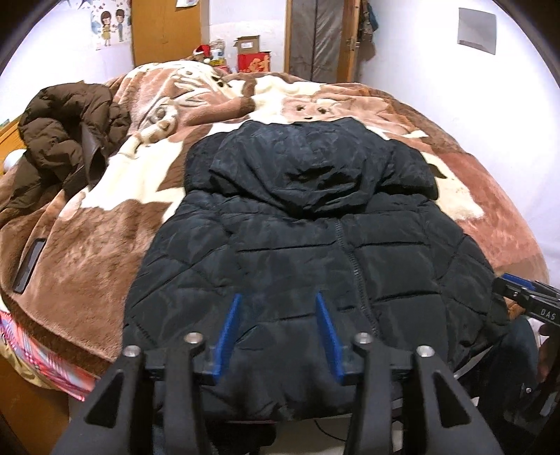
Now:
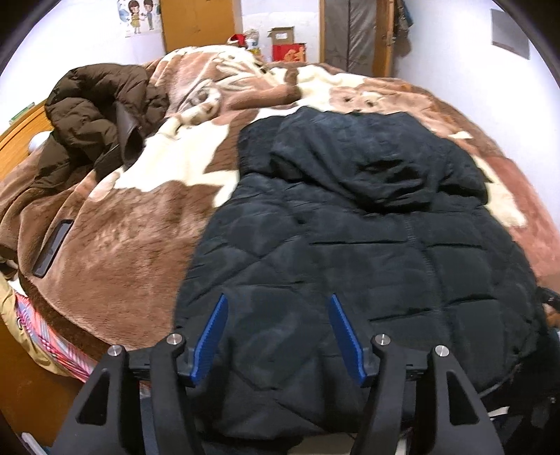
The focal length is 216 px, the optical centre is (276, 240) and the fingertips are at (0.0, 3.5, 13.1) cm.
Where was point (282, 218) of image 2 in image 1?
[213, 230]
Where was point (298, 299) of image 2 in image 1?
[221, 301]
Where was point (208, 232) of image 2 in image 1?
[153, 246]
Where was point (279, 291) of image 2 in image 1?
[205, 294]
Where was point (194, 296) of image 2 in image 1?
[137, 301]
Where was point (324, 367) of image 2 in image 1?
[252, 359]
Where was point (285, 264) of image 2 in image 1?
[211, 271]
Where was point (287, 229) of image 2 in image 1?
[216, 239]
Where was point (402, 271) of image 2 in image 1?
[325, 272]
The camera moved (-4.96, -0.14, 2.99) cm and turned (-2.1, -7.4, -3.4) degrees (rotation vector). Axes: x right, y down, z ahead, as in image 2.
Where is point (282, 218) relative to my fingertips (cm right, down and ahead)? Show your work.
In image 1: (213, 230)
Lens distortion: small
Without the rotation = (213, 230) rotated by (2.1, 7.4, 3.4) degrees = (243, 220)
Parallax in x = 243 - 282 = -39 px
Pixels from centre = 243 - 276 = -33 px
Depth = (focal length * move right - pixels from centre * move ahead) / parallax = (216 * (-4.96) - (-33) * 2.99) / (-39) = (-1071.36 - (-98.67)) / (-39) = -972.69 / (-39) = 24.9 cm
Right of the camera = (x - centre x) * depth / focal length = (282 - 276) * 24.9 / 216 = 0.7 cm
Down from the camera = (y - centre y) * depth / focal length = (218 - 240) * 24.9 / 216 = -2.5 cm
From the fingertips = (right, down, depth) - fingertips = (0.7, -2.5, 24.9) - (0.0, 3.5, 13.1) = (0.7, -6.0, 11.8) cm
Between the fingers? no
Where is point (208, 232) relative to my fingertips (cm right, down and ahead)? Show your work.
In image 1: (153, 246)
Lens distortion: too large to triangulate
Estimated depth: about 23.1 cm
Right of the camera: about -7.6 cm
Down from the camera: about -0.9 cm
From the fingertips = (right, down, depth) - fingertips = (-7.6, -0.9, 23.1) - (0.0, 3.5, 13.1) = (-7.6, -4.4, 10.0) cm
Between the fingers? no
